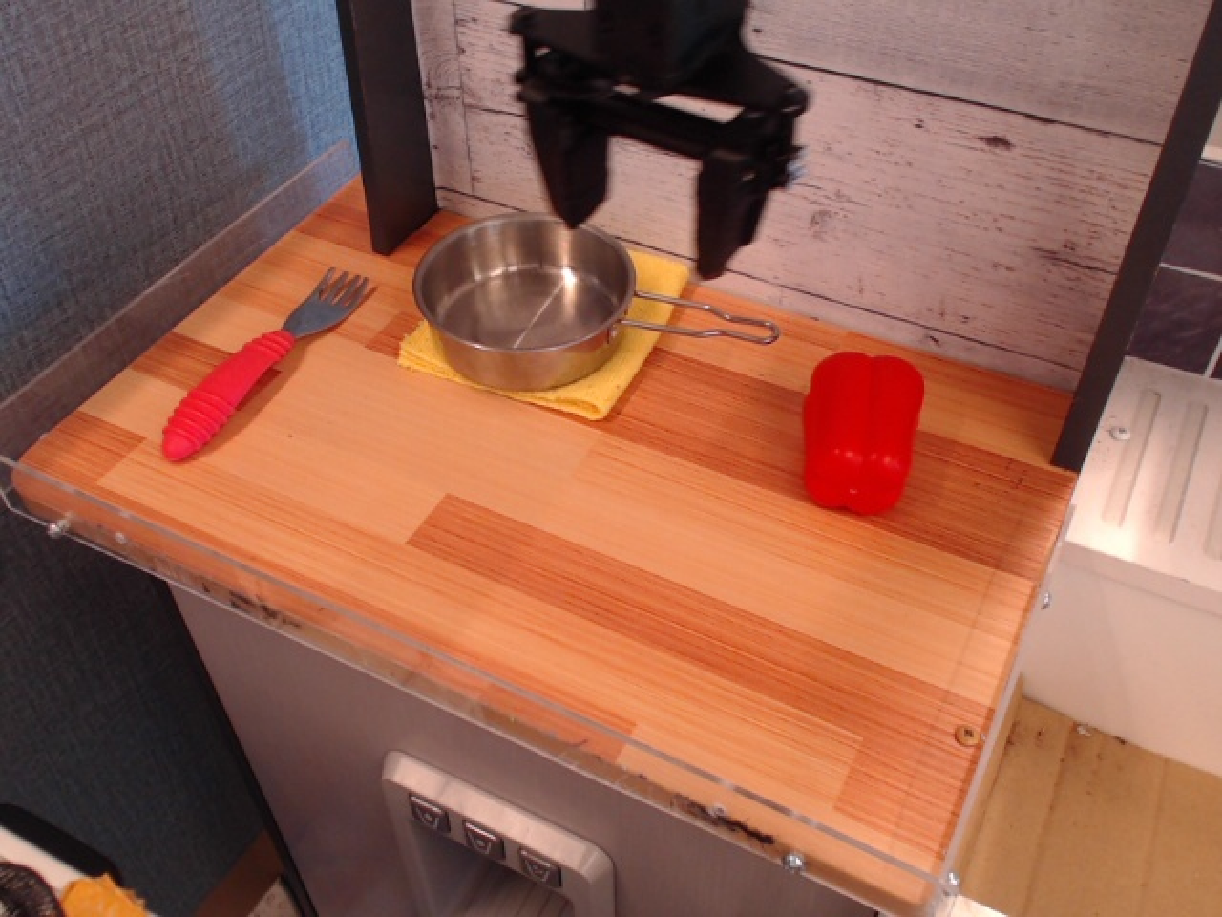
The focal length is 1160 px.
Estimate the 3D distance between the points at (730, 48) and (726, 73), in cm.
1.4
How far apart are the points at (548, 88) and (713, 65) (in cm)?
5.5
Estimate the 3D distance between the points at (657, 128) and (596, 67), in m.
0.027
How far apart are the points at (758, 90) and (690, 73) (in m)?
0.022
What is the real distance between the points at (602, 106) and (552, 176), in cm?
3.2
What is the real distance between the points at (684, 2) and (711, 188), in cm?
5.4
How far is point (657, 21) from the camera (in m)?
0.326
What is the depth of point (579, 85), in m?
0.374
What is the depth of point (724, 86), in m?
0.337
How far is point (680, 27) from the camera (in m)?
0.329
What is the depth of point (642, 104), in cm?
36.5
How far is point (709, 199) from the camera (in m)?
0.356
